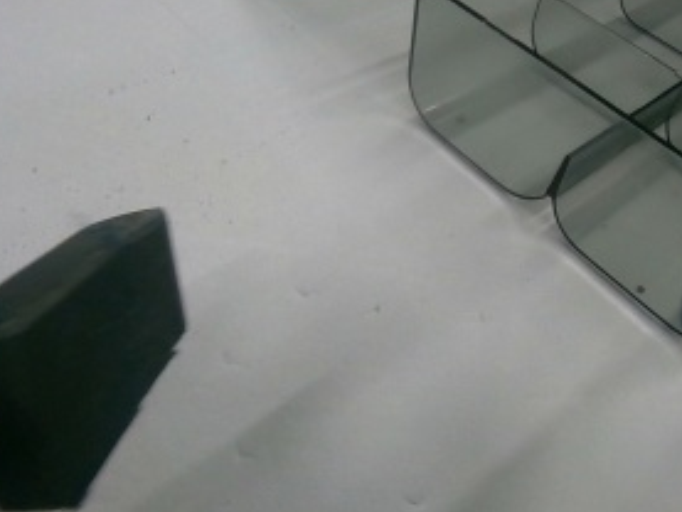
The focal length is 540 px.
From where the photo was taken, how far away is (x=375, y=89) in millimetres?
187

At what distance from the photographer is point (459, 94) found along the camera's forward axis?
0.523 ft

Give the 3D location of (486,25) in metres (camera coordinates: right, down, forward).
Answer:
(0.037, -0.059, 0.133)

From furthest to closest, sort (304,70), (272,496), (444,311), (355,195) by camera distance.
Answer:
(304,70)
(355,195)
(444,311)
(272,496)

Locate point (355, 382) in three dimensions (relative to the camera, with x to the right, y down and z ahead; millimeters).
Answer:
(4, 29, 124)

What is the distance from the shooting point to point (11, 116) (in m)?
0.173

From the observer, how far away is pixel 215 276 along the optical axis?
0.462ft

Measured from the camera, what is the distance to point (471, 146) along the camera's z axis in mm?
168

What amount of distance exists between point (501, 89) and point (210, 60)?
102 mm

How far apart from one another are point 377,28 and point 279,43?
0.129 ft

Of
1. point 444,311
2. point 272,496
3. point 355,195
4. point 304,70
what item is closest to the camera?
point 272,496

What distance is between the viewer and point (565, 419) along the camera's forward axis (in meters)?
0.119

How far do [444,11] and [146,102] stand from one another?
0.320ft

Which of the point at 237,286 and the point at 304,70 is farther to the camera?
the point at 304,70

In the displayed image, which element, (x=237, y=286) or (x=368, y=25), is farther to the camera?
(x=368, y=25)

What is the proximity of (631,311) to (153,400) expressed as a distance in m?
0.121

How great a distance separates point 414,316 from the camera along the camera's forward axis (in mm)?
135

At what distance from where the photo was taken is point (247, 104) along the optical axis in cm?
18.0

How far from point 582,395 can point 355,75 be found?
13.1 centimetres

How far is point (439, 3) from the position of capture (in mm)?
141

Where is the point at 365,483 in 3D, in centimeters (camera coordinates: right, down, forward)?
(0.5, 4.8, 11.1)

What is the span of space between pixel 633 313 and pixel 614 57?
12.1 centimetres

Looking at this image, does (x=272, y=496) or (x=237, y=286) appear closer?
(x=272, y=496)
